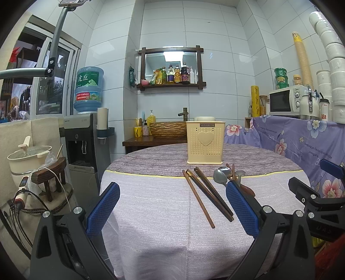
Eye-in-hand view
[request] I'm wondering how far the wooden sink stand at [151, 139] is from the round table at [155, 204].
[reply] The distance separating the round table at [155, 204] and the wooden sink stand at [151, 139] is roughly 90.0 cm.
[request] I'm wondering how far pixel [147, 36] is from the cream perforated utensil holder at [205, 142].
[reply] The distance separating the cream perforated utensil holder at [205, 142] and pixel [147, 36] is roughly 169.8 cm.
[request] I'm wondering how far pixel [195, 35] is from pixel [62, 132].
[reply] The distance separating pixel [62, 132] and pixel [195, 35] is roughly 185.0 cm.
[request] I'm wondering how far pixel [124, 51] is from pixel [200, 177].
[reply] The distance separating pixel [200, 177] and pixel [124, 51] is roughly 127.0 cm.
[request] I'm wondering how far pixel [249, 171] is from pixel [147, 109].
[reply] The distance separating pixel [147, 109] and pixel [249, 171] is roughly 132.3 cm.
